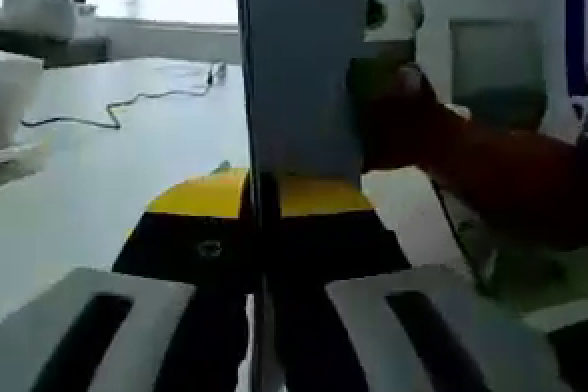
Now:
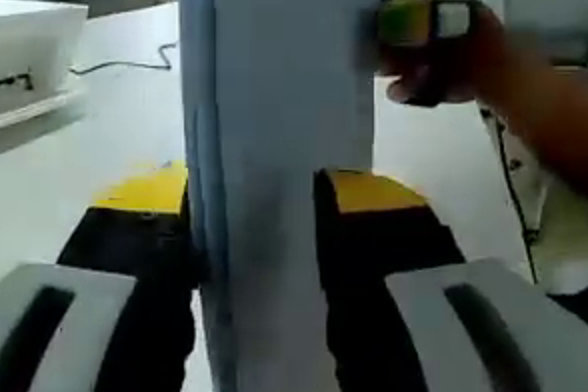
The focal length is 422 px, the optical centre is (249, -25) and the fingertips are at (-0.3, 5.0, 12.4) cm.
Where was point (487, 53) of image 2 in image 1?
[429, 120]
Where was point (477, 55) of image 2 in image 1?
[428, 127]
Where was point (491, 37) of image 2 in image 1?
[432, 103]
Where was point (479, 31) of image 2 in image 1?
[425, 94]
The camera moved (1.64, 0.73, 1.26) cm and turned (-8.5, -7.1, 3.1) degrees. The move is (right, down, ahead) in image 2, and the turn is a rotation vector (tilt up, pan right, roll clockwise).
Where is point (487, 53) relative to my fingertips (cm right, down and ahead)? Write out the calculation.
In image 1: (429, 120)
Lens distortion: too large to triangulate
Depth by eye ≈ 30.0 cm
Right of the camera ≈ 19.3 cm
Down from the camera ≈ 6.3 cm
Offset = (right, down, depth) - fingertips = (19.3, 6.3, 30.0) - (-0.3, 5.0, 12.4) = (19.6, 1.3, 17.6) cm
Would the fingertips close on that exact spot? no
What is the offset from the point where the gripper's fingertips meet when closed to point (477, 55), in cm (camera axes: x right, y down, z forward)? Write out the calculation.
In image 1: (428, 127)
Lens distortion: too large to triangulate
Depth by eye ≈ 30.1 cm
Right of the camera ≈ 18.3 cm
Down from the camera ≈ 6.4 cm
Offset = (right, down, depth) - fingertips = (18.3, 6.4, 30.1) - (-0.3, 5.0, 12.4) = (18.6, 1.4, 17.7) cm
Would the fingertips close on that exact spot? no
